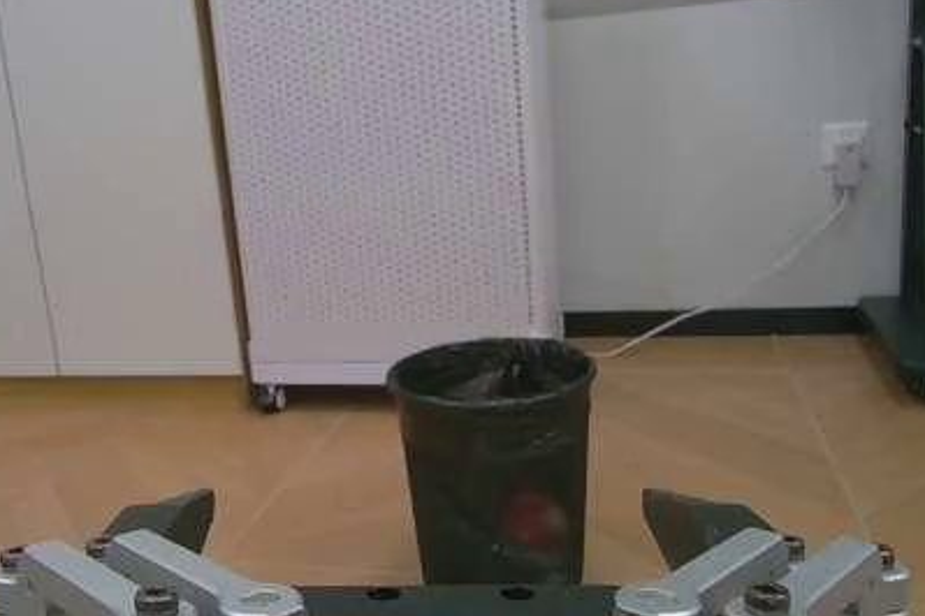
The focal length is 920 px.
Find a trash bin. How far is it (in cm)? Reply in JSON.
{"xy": [497, 411], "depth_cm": 91.2}
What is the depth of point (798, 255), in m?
1.882
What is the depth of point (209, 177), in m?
1.644
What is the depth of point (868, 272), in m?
1.855
